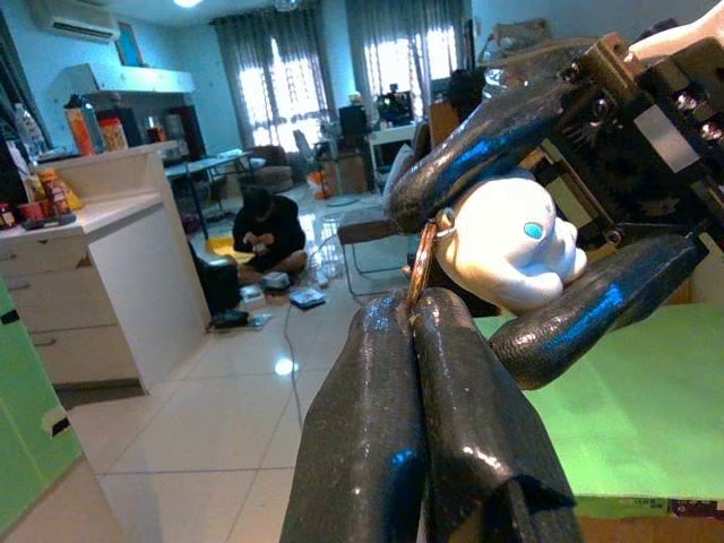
[request] Range to the surface at <528, 272>?
[reply] 11.0 cm.
[request] Compute the depth of the surface at <395, 356> in camera coordinates.
[reply] 7.3 cm.
[request] Estimate how far from the lens the surface at <567, 151> is.
[reply] 14.0 cm.
[request] Let me know the depth of the surface at <449, 263>.
[reply] 11.3 cm.
[request] The surface at <528, 272> is how far from the surface at <395, 356>?
[reply] 5.3 cm.
[request] Where along the depth axis is the surface at <675, 61>, counting from the camera?
[reply] 12.1 cm.
[request] What depth does the camera see the surface at <489, 233> at?
[reply] 10.9 cm.
